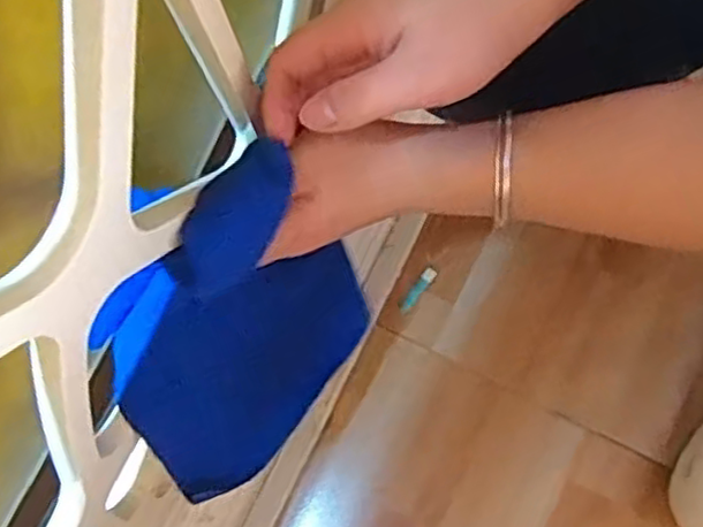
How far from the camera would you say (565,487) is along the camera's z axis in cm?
60.5

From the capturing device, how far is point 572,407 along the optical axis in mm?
611

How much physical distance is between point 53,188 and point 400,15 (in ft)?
0.646

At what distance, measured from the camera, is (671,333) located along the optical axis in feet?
2.035

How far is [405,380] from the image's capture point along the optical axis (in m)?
0.632

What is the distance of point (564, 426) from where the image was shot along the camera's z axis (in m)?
0.609

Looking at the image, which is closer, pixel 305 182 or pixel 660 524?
pixel 305 182

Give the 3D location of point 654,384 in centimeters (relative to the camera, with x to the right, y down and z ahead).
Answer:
(25.5, 10.2, 60.9)

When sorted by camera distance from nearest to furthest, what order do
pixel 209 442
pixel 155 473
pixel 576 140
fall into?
pixel 576 140 < pixel 209 442 < pixel 155 473

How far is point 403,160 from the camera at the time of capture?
14.92 inches

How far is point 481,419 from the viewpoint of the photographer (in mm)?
620

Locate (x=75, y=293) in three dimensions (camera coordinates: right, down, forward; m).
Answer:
(-0.111, 0.013, 0.315)

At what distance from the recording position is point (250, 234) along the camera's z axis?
1.236ft

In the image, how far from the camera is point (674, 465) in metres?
0.592

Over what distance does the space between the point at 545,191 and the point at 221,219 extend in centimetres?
15.9

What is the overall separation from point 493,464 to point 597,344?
0.134 meters

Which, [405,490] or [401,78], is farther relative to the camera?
[405,490]

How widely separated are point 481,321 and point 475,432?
0.307 feet

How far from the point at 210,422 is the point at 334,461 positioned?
0.658 feet

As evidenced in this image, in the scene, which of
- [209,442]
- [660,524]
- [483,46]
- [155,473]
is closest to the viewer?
[483,46]

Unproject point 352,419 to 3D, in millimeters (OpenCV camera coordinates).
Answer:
(2, 132, 630)

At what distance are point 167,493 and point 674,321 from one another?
43.2cm

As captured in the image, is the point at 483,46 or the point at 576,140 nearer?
the point at 483,46
